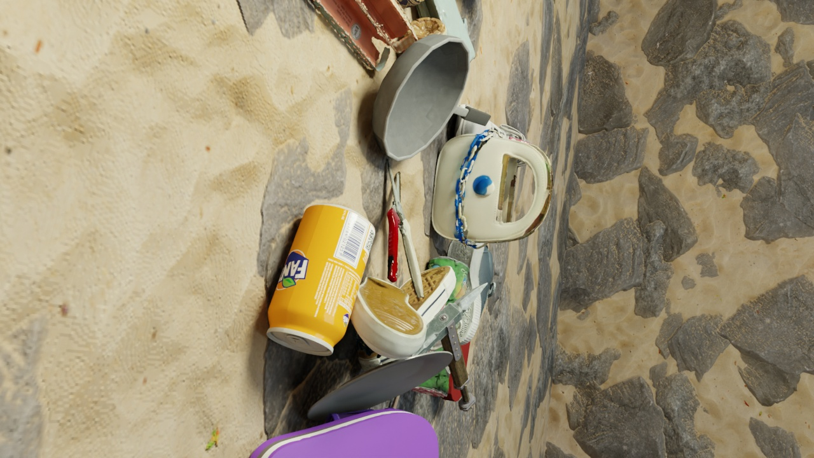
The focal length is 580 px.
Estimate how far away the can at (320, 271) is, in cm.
59.6
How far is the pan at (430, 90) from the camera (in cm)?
85.5
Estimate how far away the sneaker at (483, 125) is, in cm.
112.5
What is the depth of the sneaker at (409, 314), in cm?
84.4
